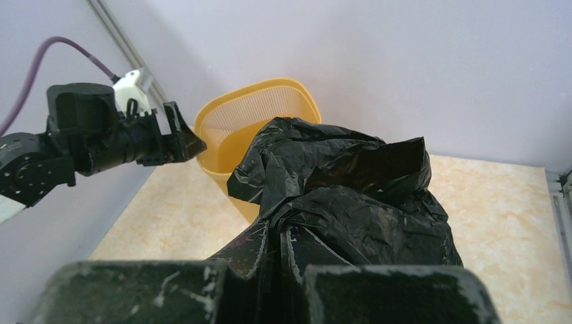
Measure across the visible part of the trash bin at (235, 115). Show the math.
True span: about 26.8 cm
Opposite edges: (199, 163), (301, 84)
Span in pixels = sqrt((301 - 199)^2 + (163 - 84)^2) = 129 px
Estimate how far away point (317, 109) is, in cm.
55.6
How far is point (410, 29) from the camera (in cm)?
58.5
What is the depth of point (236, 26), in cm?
71.9
